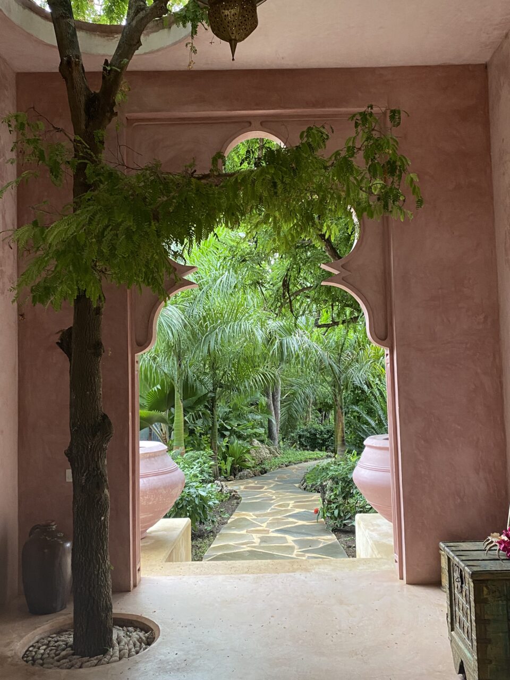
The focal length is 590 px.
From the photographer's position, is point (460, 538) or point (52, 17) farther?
point (460, 538)

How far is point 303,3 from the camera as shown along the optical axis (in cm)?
392

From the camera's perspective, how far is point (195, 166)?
4.64m

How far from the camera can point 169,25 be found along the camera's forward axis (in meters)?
4.24

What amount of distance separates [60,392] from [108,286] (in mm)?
888

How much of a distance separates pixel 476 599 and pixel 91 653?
209 cm

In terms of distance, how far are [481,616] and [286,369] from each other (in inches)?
414

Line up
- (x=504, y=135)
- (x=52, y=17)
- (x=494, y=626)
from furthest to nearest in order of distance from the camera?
1. (x=504, y=135)
2. (x=52, y=17)
3. (x=494, y=626)

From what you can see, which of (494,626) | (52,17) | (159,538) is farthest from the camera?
(159,538)

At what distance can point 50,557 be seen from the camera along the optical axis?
3.91 meters

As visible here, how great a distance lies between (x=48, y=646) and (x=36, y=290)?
219 centimetres

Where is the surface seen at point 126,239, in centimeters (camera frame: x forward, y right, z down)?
(264, -58, -45)

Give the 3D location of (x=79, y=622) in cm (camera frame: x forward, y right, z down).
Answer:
(333, -99, 160)

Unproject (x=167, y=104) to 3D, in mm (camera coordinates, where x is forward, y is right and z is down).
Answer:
(4641, -687, -1847)

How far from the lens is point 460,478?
4430 millimetres

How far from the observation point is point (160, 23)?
4.35 m

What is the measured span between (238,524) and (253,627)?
15.9 feet

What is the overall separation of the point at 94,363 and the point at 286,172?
1.55m

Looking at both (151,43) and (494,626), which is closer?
(494,626)

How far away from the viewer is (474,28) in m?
4.20

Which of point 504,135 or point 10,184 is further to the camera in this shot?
point 504,135

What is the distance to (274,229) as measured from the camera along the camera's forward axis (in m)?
3.34

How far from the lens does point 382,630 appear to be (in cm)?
355
